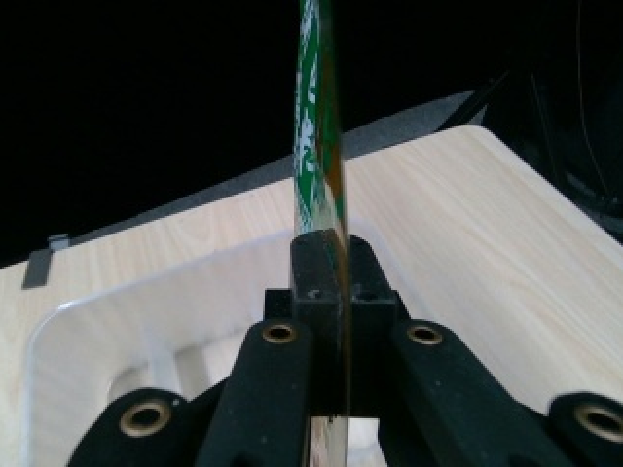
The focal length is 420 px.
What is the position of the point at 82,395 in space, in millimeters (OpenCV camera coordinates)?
(-162, 115, 287)

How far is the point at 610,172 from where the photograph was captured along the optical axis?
1197 millimetres

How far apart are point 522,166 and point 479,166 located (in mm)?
46

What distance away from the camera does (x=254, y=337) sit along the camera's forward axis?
0.230ft

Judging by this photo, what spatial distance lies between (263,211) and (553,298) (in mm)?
275

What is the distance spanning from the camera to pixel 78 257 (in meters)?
0.403

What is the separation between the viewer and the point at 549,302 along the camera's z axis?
36.9 centimetres

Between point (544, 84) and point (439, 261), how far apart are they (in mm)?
1074

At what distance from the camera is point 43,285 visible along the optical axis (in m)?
0.382

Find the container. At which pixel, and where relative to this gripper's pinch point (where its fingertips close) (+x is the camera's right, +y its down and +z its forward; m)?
[80, 331], offset (-0.158, 0.060, 0.165)

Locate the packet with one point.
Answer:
[316,146]

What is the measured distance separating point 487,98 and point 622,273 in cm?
102.5

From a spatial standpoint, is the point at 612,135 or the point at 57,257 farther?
the point at 612,135

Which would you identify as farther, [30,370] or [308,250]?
[30,370]

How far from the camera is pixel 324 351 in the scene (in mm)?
78

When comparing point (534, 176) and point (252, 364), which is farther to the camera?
point (534, 176)

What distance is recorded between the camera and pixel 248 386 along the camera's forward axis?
0.059 m

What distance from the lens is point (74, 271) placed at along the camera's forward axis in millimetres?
393

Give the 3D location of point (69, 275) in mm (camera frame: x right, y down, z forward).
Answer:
(-233, 40, 390)
